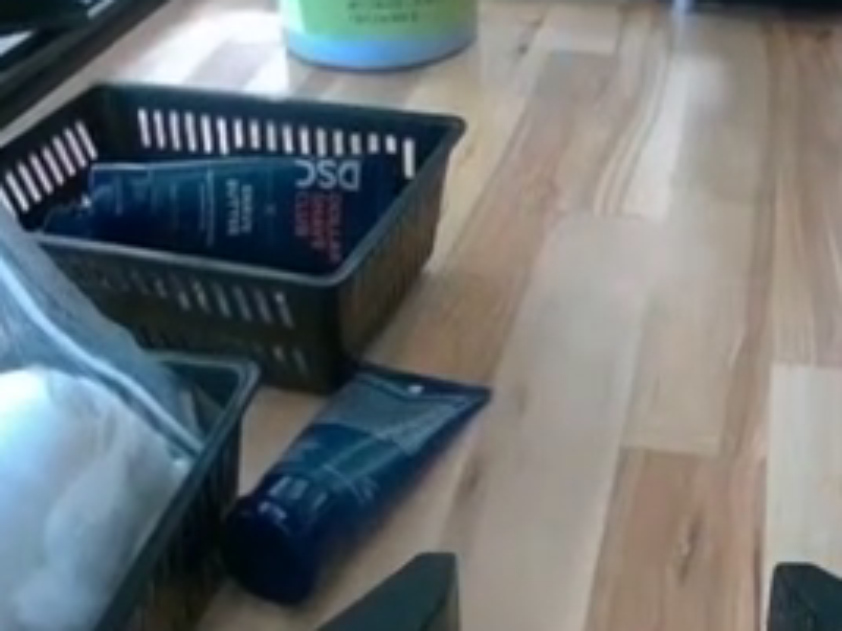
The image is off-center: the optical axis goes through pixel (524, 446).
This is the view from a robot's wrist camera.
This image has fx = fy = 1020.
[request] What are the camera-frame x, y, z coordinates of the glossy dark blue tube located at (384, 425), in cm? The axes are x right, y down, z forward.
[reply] -4.0, -0.6, 29.8
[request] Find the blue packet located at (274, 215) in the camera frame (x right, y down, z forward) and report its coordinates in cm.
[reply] -8.5, -7.9, 35.0
